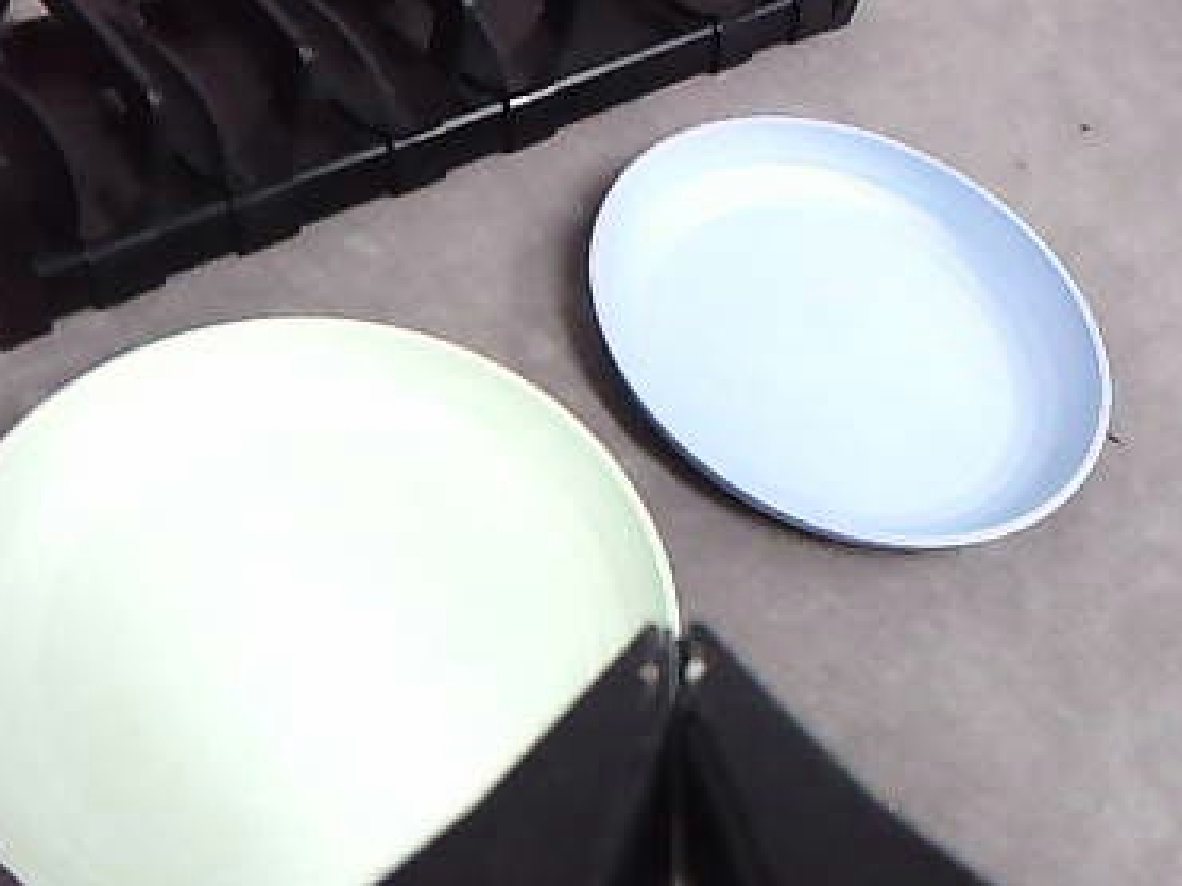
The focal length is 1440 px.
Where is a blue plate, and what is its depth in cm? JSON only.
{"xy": [836, 323], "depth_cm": 54.8}
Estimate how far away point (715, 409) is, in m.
0.51
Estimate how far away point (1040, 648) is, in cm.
48.5
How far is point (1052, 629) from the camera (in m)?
0.49
